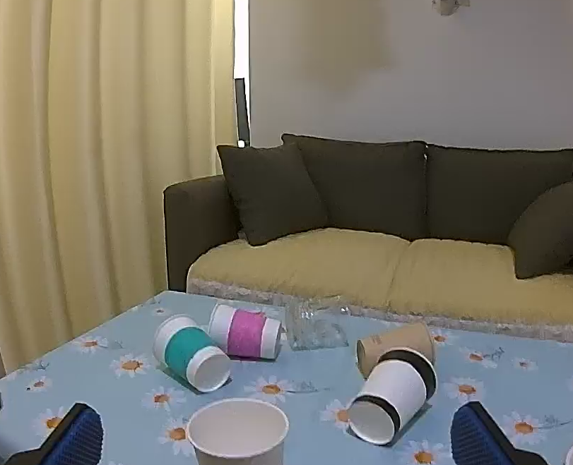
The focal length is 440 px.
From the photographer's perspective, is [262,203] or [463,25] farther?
[463,25]

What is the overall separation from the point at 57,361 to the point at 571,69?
1790mm

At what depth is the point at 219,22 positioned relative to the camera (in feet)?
5.82

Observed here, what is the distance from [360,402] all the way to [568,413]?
276 mm

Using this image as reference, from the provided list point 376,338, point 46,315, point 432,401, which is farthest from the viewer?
point 46,315

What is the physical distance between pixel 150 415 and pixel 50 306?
2.580 ft

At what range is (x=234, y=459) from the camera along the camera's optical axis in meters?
0.26

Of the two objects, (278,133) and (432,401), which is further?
(278,133)

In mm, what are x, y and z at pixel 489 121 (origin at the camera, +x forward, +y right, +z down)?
(1468, 755, -437)

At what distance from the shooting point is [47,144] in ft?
3.27

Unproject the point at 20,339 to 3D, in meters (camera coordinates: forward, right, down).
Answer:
(0.967, -0.707, 0.263)

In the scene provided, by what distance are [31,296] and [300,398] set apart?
0.88 m

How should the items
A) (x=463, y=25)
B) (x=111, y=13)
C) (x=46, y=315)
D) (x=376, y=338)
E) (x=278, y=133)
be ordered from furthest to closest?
(x=278, y=133) > (x=463, y=25) > (x=111, y=13) > (x=46, y=315) > (x=376, y=338)

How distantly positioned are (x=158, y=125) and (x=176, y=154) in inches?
5.47

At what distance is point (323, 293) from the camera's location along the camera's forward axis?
3.499 feet

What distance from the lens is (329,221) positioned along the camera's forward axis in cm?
152.5

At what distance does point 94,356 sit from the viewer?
56.9cm

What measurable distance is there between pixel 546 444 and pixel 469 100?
140.1 centimetres

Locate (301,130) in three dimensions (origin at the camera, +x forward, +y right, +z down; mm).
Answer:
(1779, 63, -426)

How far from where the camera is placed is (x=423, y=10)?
1.48 m

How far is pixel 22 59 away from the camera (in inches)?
35.04

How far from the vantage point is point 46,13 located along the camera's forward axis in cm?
90.8
